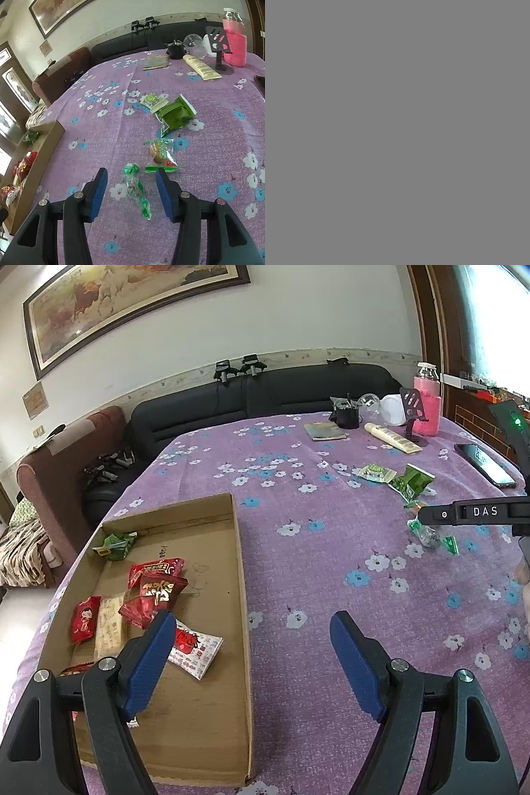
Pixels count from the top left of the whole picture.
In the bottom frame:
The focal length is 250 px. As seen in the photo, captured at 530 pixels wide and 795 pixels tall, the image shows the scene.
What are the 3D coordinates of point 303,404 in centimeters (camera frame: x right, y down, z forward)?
(24.2, -75.6, 136.5)

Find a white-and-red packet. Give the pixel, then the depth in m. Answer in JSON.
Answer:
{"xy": [196, 649], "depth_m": 0.175}

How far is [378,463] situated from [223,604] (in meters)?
0.35

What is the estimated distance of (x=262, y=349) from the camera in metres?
1.37

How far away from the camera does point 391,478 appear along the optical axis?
1.122 ft

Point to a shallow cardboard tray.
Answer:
(239, 591)

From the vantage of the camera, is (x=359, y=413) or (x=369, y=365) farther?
(x=369, y=365)

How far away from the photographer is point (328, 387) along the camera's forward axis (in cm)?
133.2

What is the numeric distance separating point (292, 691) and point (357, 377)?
1.69 m

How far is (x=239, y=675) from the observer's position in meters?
0.17

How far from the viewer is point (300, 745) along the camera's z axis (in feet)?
0.40

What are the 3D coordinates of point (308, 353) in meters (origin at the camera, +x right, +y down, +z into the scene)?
(0.308, -1.203, 1.385)

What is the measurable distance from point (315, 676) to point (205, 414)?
61.37 inches

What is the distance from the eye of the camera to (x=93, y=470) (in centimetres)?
113.0

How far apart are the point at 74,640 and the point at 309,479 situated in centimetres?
38.7

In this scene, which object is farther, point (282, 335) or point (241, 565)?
point (282, 335)

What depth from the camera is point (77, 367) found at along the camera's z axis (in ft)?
4.16

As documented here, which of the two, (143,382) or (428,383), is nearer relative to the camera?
(428,383)

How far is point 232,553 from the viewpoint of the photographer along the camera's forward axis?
278 mm
